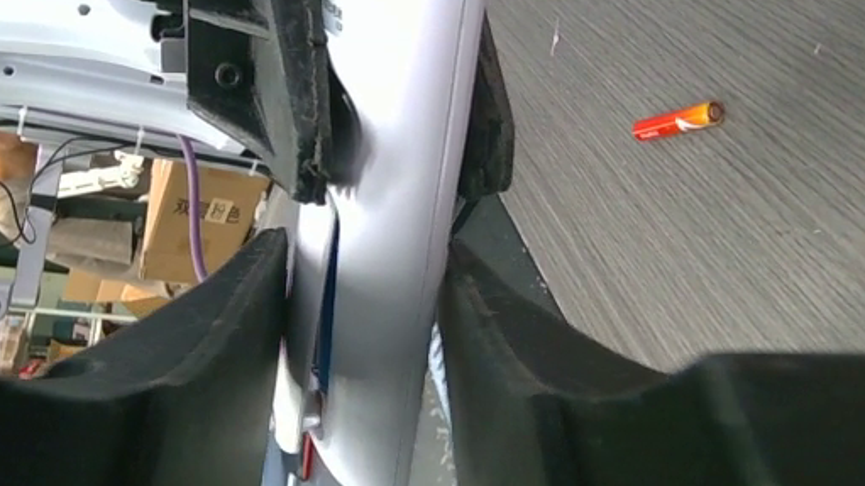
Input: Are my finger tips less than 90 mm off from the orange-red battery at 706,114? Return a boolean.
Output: False
